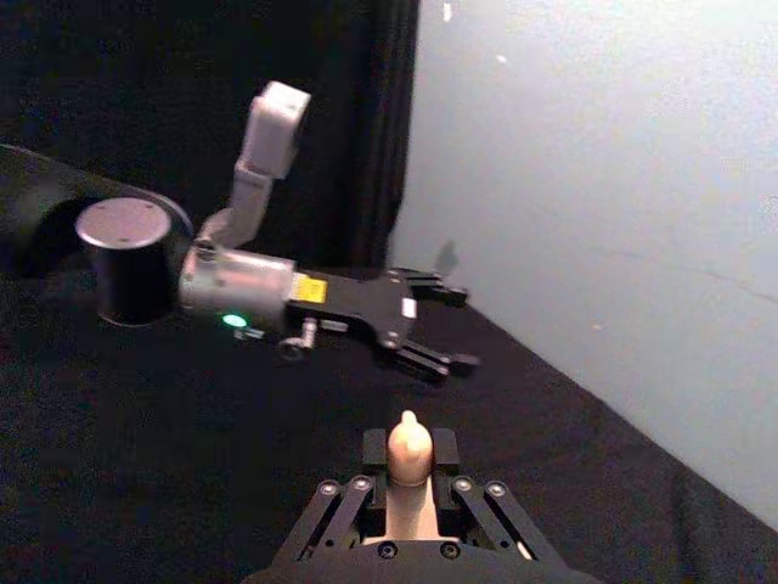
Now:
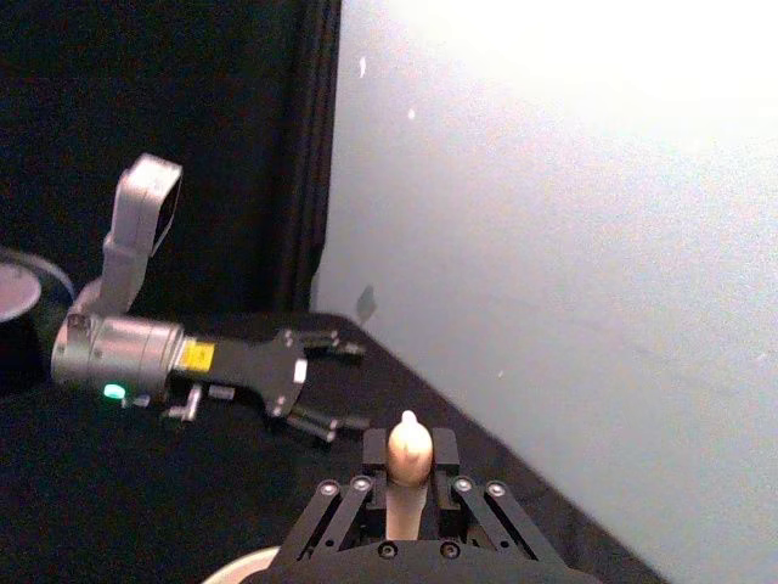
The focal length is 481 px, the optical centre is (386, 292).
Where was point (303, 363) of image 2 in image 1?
[411, 300]
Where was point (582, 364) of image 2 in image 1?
[694, 315]
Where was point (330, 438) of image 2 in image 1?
[443, 372]
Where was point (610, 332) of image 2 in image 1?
[731, 281]
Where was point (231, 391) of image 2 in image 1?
[343, 324]
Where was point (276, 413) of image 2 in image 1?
[390, 345]
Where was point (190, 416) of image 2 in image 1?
[308, 344]
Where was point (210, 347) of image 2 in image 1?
[323, 282]
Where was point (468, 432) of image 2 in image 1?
[560, 386]
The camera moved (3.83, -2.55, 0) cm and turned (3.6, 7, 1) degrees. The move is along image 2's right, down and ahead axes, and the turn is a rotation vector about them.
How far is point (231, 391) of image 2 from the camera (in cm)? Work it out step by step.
In image 1: (343, 324)
Lens distortion: small
Corrected for the turn = (343, 324) rotated by (-3.6, -7, -1) degrees = (283, 357)
Shift in x = 283 - 231 = 52 px
Pixels from centre = 283 - 386 = -103 px
Depth = (focal length * move right - pixels from centre * move ahead) / shift = (481 * 3.83 - (-103) * 0) / 52 = (1842.23 - 0) / 52 = 1842.23 / 52 = 35.4 cm
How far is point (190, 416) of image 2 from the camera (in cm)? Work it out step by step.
In image 1: (308, 344)
Lens distortion: small
Corrected for the turn = (308, 344) rotated by (-3.6, -7, -1) degrees = (246, 379)
Shift in x = 246 - 190 = 56 px
Pixels from centre = 246 - 386 = -140 px
Depth = (focal length * move right - pixels from centre * move ahead) / shift = (481 * 3.83 - (-140) * 0) / 56 = (1842.23 - 0) / 56 = 1842.23 / 56 = 32.9 cm
